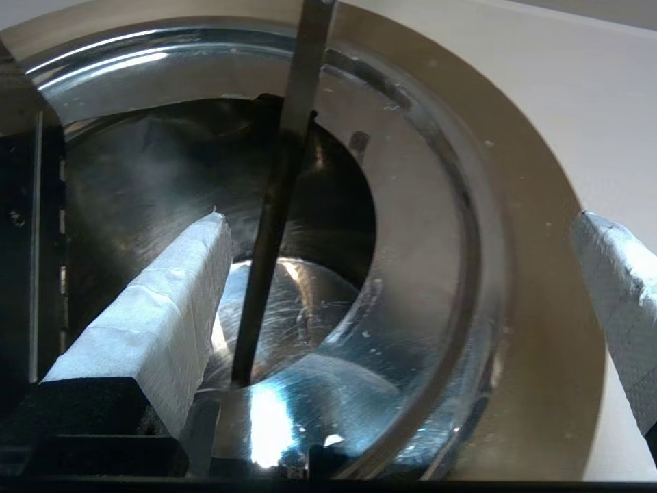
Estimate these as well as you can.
Question: Find the distance between pixel (406,122) and the camera. Answer in a sentence.
Answer: Pixel (406,122) appears at a camera distance of 0.206 m.

Question: Is pixel (447,468) farther from the camera than pixel (532,313)? (Y/N)
Answer: N.

Question: How much is the distance from pixel (211,66) to pixel (89,107)? Answer in a sentence.
Answer: The direct distance between pixel (211,66) and pixel (89,107) works out to 0.057 m.

